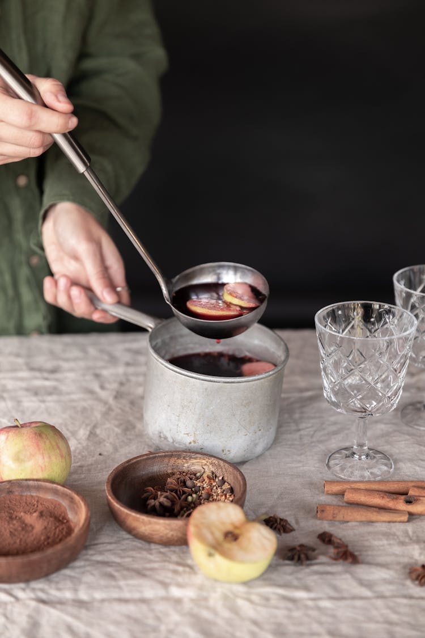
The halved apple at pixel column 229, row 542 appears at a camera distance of 0.897 metres.
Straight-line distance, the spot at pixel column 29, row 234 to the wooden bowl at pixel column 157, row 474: 0.506 metres.
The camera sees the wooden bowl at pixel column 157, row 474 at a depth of 0.994 metres.
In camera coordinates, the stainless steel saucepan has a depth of 1.021 metres.
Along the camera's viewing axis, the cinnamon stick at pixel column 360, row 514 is 0.977 metres out.
